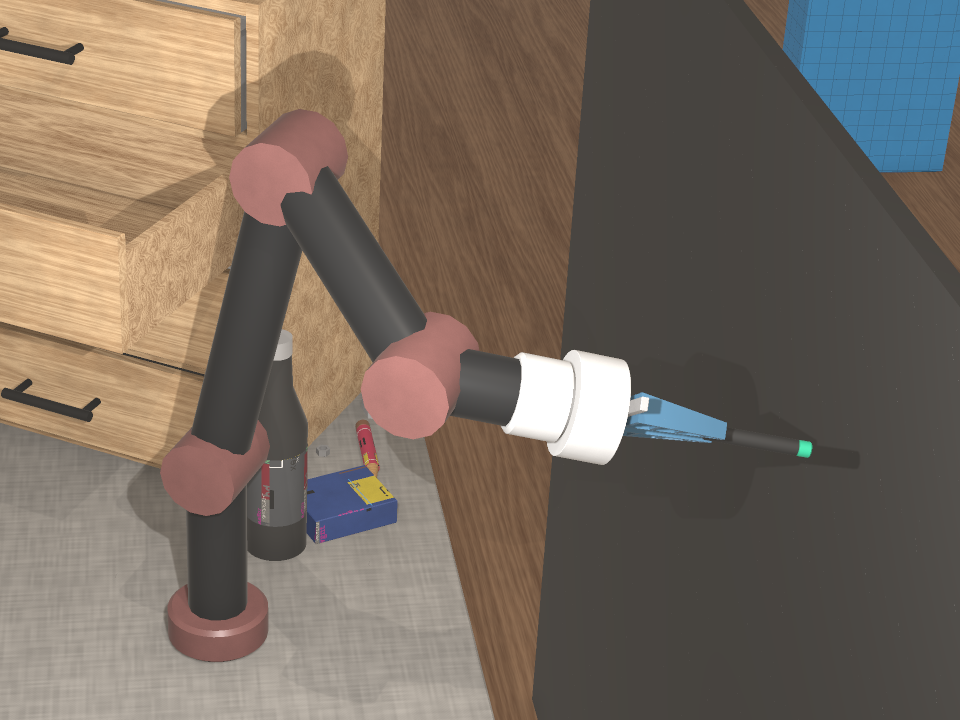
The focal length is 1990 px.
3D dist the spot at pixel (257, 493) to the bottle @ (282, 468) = 0.04 m
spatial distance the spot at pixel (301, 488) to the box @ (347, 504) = 0.08 m
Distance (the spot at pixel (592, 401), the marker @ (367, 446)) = 0.63 m
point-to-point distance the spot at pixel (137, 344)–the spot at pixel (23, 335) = 0.14 m
